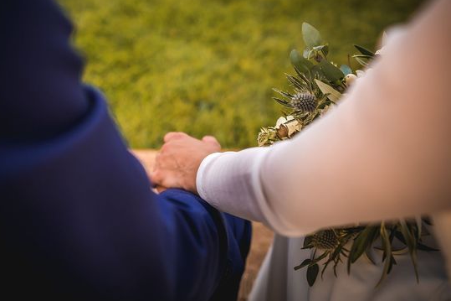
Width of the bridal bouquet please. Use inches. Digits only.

9.6

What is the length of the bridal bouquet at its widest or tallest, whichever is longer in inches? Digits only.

14.2

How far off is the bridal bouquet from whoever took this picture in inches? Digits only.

22.5

